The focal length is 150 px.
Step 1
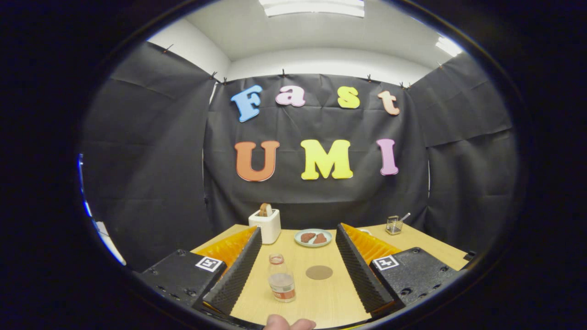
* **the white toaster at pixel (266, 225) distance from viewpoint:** 0.62 m
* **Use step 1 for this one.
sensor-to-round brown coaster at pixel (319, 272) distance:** 0.39 m
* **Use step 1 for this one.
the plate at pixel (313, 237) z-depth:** 0.70 m
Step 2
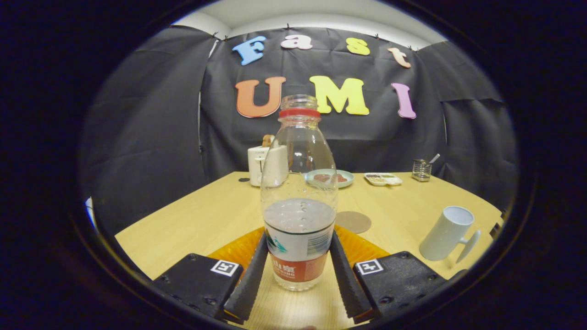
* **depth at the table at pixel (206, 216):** 0.31 m
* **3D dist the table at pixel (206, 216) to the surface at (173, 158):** 0.56 m
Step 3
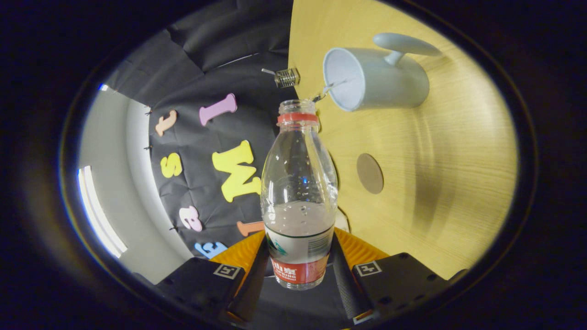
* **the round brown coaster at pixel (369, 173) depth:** 0.30 m
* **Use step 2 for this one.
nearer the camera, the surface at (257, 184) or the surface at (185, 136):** The surface at (257, 184)
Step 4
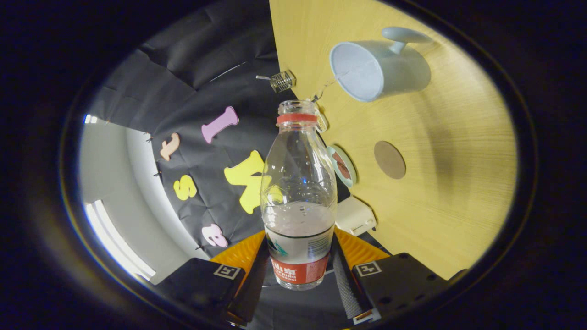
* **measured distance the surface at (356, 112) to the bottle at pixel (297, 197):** 0.29 m
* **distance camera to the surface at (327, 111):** 0.42 m
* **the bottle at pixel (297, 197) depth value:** 0.09 m
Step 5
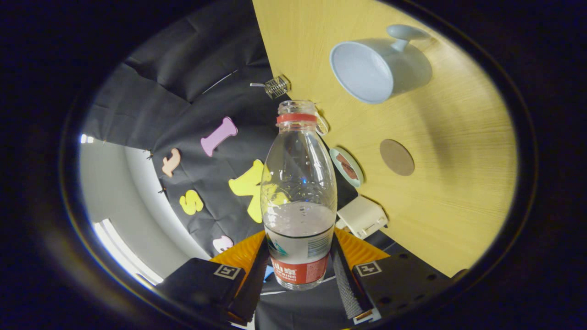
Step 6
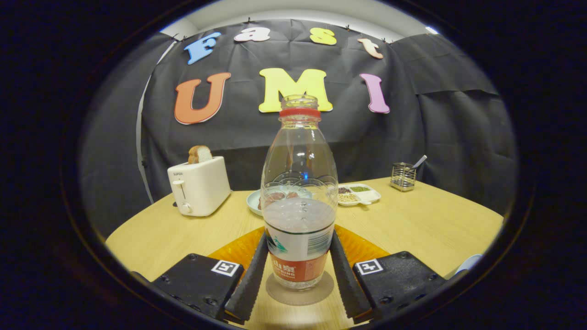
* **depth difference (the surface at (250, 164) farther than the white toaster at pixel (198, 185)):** 0.28 m
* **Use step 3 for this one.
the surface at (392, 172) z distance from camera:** 0.23 m
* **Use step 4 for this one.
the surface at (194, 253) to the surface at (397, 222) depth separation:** 0.45 m
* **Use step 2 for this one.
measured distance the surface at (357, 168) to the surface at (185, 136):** 1.03 m
